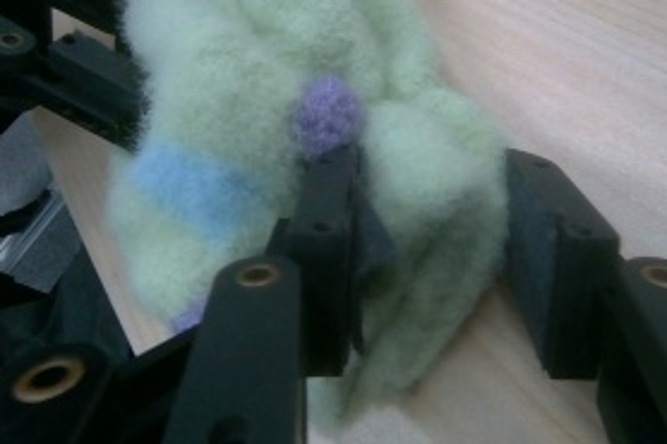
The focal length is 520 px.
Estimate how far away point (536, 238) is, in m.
0.076
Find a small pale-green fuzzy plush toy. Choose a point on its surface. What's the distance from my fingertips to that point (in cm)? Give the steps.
Where the fingertips would meet: pixel (421, 186), depth ≈ 11.2 cm
Small pale-green fuzzy plush toy: pixel (238, 54), depth ≈ 8.6 cm
Ahead = object depth - fingertip depth = 8.6 - 11.2 = -2.6 cm
Right of the fingertips ≈ -3.2 cm
Down from the fingertips ≈ -2.3 cm
Total distance = √(ahead² + right² + down²) = √((-2.6)² + (-3.2)² + (-2.3)²) = 4.7 cm
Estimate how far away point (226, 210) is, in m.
0.087
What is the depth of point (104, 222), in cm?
17.8
